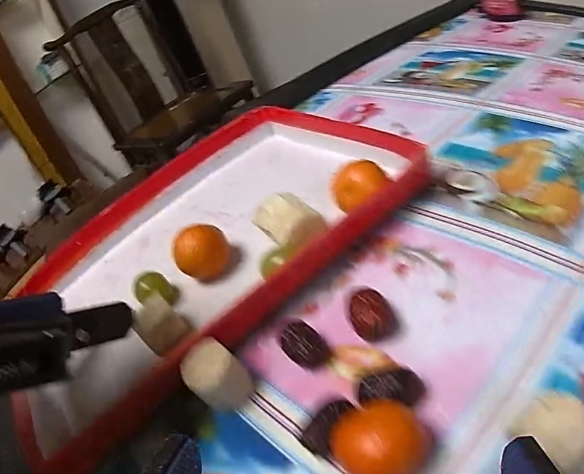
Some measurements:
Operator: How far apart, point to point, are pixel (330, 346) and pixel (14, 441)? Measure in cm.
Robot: 22.7 centimetres
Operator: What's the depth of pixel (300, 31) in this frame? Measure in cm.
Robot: 184.0 centimetres
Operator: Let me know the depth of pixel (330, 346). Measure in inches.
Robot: 8.4 inches
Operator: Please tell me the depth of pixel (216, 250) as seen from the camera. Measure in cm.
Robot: 26.9 centimetres
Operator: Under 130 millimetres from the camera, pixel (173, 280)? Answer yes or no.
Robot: no
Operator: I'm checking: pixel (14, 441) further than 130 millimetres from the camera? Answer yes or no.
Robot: yes
